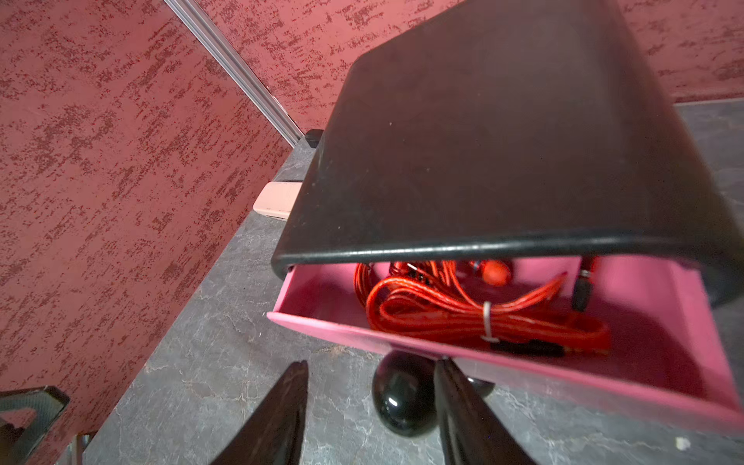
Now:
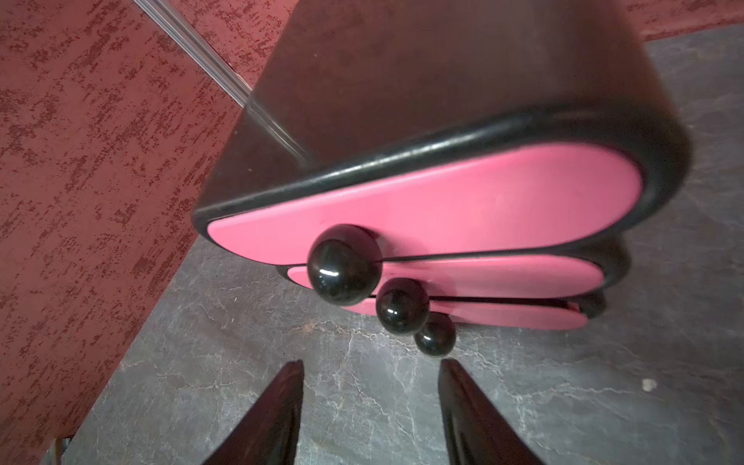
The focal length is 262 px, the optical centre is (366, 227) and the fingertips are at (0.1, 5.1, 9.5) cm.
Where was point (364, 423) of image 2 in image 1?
[394, 452]
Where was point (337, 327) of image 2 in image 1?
[366, 352]
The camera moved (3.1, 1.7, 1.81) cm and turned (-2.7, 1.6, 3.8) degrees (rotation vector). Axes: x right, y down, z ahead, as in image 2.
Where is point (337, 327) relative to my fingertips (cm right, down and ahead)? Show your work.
In image 1: (366, 352)
Lens distortion: small
Without the rotation = (366, 352) rotated by (2.7, -1.6, -3.8) degrees = (366, 337)
Shift in x = 366 − 337 = 29 px
Pixels from centre = 366 − 366 = 0 px
Depth = (focal length × move right − pixels from centre × move ahead) / shift = (262 × 3.1 − 0 × 1.81) / 29 = (812.2 − 0) / 29 = 812.2 / 29 = 28.0 cm
Right of the camera ≈ -3.1 cm
Down from the camera ≈ 10.0 cm
Offset = (right, down, depth) − fingertips = (-3.1, 10.0, 28.0) − (0.1, 5.1, 9.5) = (-3.2, 4.9, 18.5) cm
Between the fingers? no
